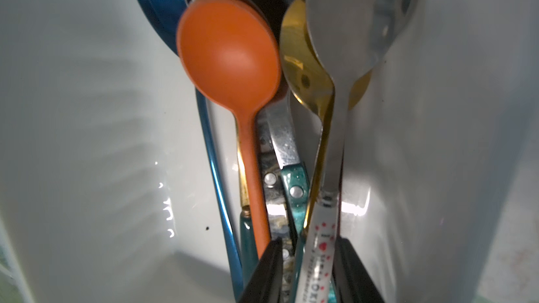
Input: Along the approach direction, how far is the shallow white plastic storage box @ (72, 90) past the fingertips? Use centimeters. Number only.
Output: 2.6
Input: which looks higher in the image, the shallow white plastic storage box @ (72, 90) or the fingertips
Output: the shallow white plastic storage box @ (72, 90)
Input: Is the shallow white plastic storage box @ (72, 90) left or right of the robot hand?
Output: left
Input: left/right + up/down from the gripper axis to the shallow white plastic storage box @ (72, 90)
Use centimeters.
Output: left: 9.9, up: 5.7
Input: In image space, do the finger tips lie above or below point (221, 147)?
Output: below
